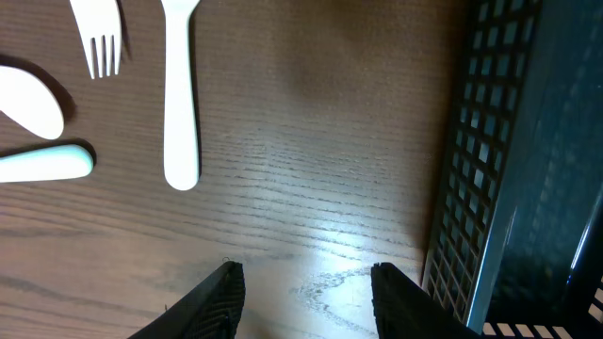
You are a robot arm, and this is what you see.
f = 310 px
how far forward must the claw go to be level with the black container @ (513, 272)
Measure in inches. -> 3 inches
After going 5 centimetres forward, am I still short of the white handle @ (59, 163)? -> yes
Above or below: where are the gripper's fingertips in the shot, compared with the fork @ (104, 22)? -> below
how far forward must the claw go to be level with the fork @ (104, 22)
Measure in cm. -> 12 centimetres
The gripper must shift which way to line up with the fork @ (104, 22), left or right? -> left
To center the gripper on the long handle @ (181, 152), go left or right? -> left
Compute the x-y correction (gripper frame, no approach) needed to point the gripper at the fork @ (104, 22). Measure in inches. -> left: 4 inches; up: 3 inches
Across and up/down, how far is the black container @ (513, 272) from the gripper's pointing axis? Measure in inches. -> right: 6 inches; down: 3 inches
